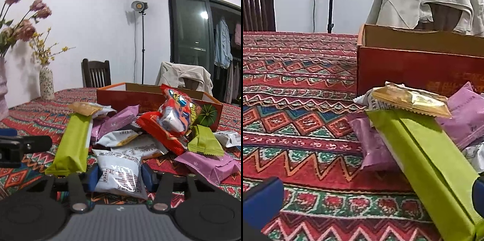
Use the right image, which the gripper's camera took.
1. Could you figure out which of the point at x=445, y=184 and the point at x=334, y=143 is farther away?
Checking the point at x=445, y=184 against the point at x=334, y=143, the farther from the camera turns out to be the point at x=334, y=143.
2. In this picture, how far from the camera is the point at x=420, y=44 in cm?
In camera coordinates, the point at x=420, y=44 has a depth of 55.3 cm.
3. If I'm looking through this camera, how far away is the point at x=257, y=108 in cm?
Along the camera's viewing axis, the point at x=257, y=108 is 33.1 cm out.
4. The point at x=392, y=192 or the point at x=471, y=58: which one is farther away from the camera?
When the point at x=392, y=192 and the point at x=471, y=58 are compared by camera distance, the farther is the point at x=471, y=58.
